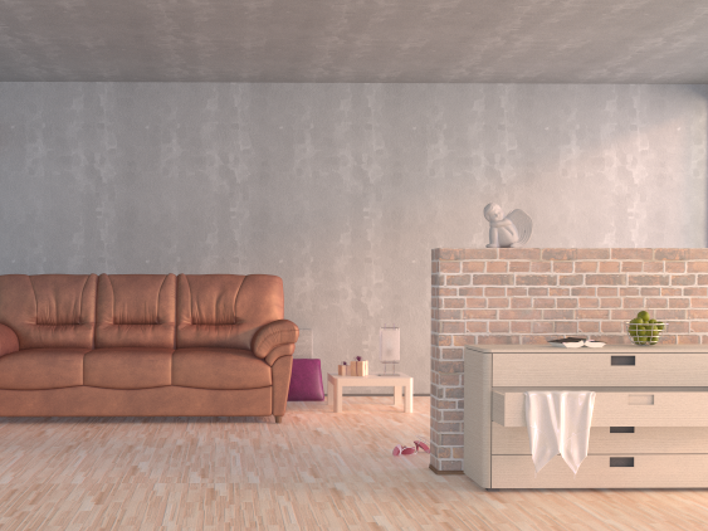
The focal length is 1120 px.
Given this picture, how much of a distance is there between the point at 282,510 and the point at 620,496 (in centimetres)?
145

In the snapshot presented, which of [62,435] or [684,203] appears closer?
[62,435]

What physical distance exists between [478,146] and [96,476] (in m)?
4.91

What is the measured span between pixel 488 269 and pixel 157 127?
421cm

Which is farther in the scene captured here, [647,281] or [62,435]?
[62,435]

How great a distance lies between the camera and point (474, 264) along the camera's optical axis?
526 centimetres

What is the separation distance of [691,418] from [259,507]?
70.7 inches

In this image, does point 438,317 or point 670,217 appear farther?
point 670,217

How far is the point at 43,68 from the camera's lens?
809 centimetres

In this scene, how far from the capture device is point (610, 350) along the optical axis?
486 cm

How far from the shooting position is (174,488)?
15.6 feet

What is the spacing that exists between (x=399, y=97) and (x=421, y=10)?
233cm

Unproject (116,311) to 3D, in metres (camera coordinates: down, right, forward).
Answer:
(0.32, -1.65, 7.61)

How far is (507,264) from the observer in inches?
208

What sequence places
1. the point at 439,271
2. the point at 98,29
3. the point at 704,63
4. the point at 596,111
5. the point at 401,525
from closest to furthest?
the point at 401,525 → the point at 439,271 → the point at 98,29 → the point at 704,63 → the point at 596,111

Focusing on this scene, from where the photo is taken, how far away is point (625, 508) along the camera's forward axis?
14.7 ft

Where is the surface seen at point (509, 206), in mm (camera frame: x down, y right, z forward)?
(-457, 1224, 9023)

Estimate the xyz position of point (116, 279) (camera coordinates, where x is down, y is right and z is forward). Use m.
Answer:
(0.10, -1.67, 7.73)

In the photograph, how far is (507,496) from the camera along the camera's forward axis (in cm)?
471

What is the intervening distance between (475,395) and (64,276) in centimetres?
383

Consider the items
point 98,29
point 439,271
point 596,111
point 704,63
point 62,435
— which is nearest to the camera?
point 439,271

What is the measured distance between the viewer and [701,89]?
9.22 metres

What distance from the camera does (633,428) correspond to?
16.1 feet
